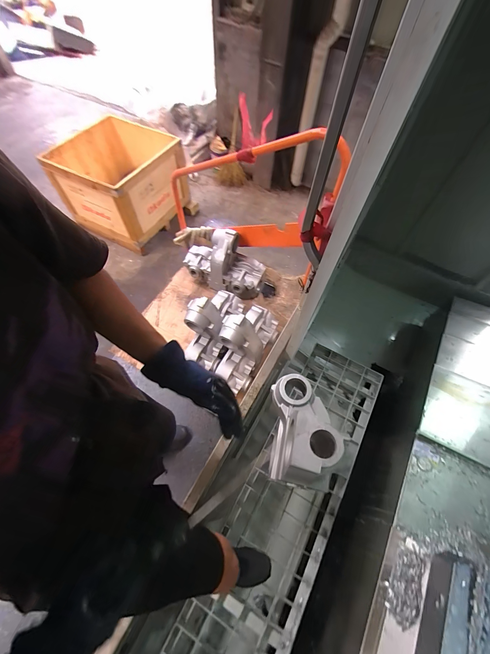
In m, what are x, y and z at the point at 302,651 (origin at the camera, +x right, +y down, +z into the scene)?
(0.204, 1.149, 0.969)

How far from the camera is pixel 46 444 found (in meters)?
0.278

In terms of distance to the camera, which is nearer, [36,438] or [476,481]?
[36,438]

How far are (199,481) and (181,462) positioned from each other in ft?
1.137

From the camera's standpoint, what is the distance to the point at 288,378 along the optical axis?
869 millimetres

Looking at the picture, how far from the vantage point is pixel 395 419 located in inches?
52.40

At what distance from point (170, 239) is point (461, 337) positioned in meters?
2.258

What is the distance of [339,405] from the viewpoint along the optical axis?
131.3cm

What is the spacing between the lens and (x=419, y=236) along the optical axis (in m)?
1.373

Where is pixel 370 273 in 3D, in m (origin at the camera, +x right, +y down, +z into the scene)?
(0.725, -0.311, 1.583)

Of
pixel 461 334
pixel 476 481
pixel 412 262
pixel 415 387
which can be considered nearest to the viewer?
pixel 476 481

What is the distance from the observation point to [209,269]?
4.854 feet

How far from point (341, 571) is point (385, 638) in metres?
0.343

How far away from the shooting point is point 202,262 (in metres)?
1.509

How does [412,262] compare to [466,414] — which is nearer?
[466,414]

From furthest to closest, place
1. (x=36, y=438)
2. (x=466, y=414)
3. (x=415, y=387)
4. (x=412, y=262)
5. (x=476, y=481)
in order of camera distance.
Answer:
1. (x=412, y=262)
2. (x=415, y=387)
3. (x=466, y=414)
4. (x=476, y=481)
5. (x=36, y=438)

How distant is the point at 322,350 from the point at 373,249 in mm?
680

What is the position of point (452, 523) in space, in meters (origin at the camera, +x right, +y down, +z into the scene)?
(0.640, 0.605, 0.845)

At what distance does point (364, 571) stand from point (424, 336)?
1136mm

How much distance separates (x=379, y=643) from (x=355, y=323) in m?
1.394

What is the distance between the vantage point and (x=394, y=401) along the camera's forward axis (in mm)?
1372

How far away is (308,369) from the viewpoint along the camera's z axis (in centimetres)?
126.9

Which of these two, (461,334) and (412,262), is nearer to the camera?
(461,334)
